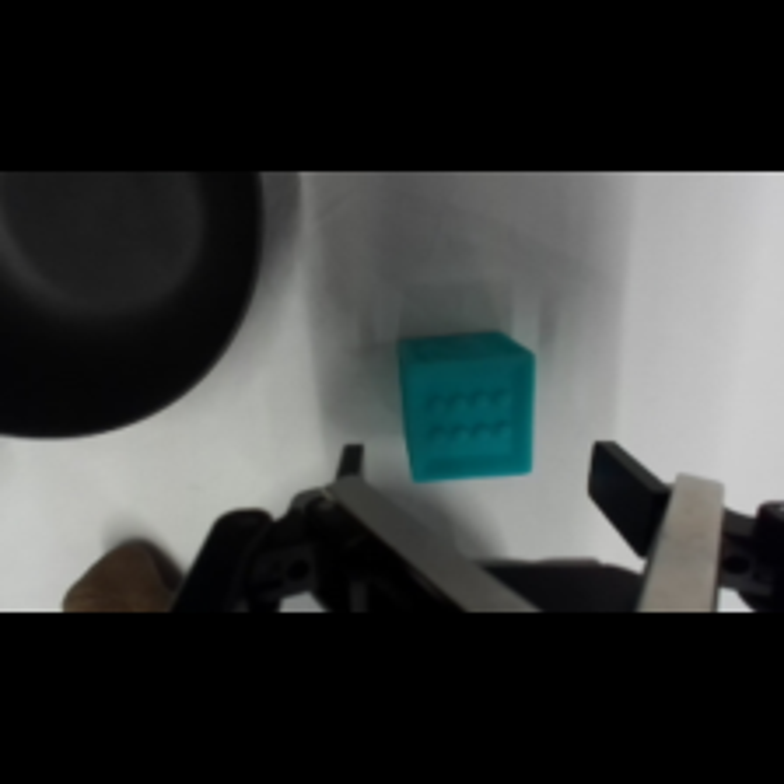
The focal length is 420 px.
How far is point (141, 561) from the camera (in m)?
0.234
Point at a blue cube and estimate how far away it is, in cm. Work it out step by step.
Location: (467, 407)
Opposite edges: (404, 407), (533, 407)
Size in the image = 533 − 404 = 129 px
Real size ≈ 5.4 cm
Distance from the camera = focal length × real size / size in the image = 420 × 5.4 / 129 = 17.6 cm
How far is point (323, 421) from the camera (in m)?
0.227
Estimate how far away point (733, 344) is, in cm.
22.1
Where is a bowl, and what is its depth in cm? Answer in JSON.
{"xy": [106, 288], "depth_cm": 20.2}
